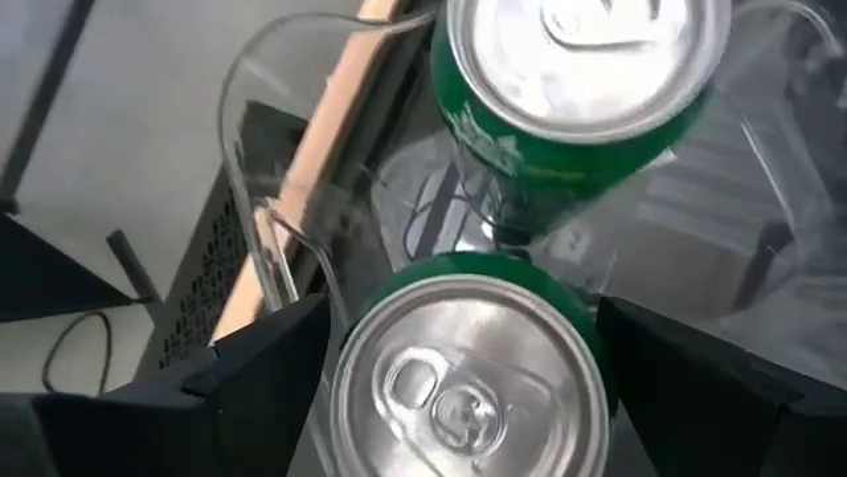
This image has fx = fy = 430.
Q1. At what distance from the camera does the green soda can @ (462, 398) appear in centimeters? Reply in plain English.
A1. I'd say 7.4 cm.

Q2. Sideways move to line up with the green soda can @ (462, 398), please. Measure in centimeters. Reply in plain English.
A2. Looks like 0.4 cm to the left.

